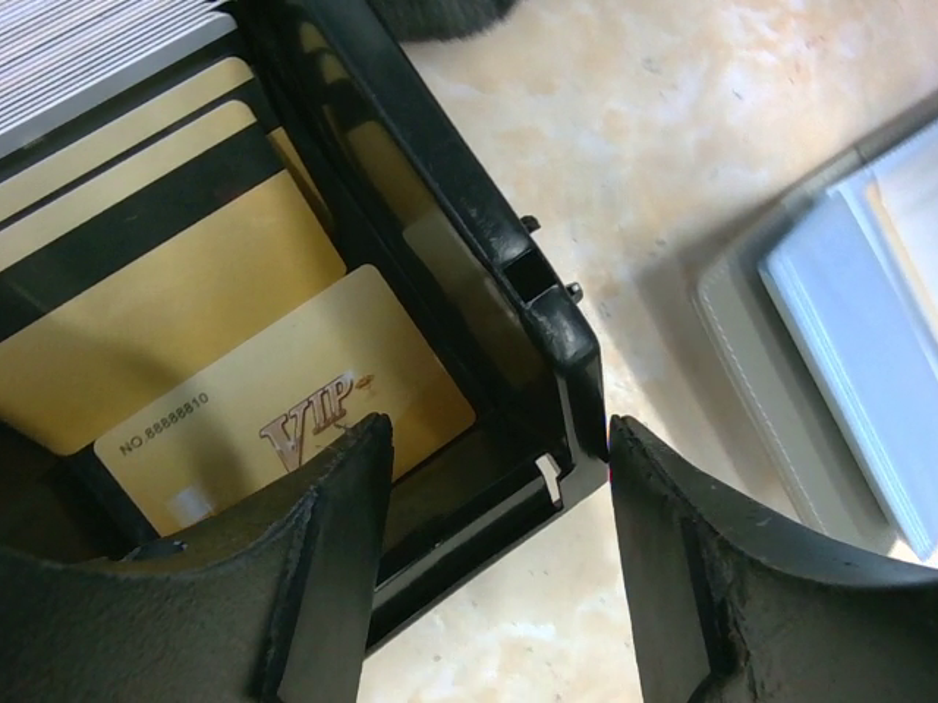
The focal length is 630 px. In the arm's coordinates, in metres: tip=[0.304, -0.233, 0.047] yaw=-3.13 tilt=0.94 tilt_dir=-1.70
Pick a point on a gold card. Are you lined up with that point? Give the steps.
Gold card: at (340, 365)
Where the gripper would land if lowered straight down: (500, 433)
Gap right in the picture ≈ -0.038 m
Gap up in the picture ≈ 0.016 m
Picture right, in the arm's axes = (cos(yaw), sin(yaw)) = (cos(-3.13), sin(-3.13)) = (-1.000, -0.012)
Picture up, in the arm's axes = (-sin(yaw), cos(yaw)) = (0.012, -1.000)
Move = gap right × picture right + gap up × picture up = -0.038 × (-1.000, -0.012) + 0.016 × (0.012, -1.000) = (0.038, -0.016) m
New position = tip + move = (0.304, -0.233) + (0.038, -0.016) = (0.342, -0.249) m
Length of the move = √(0.038² + (-0.016)²) = 0.041 m
Lined up (within 0.02 m)? 0.041 ≥ 0.02, so no
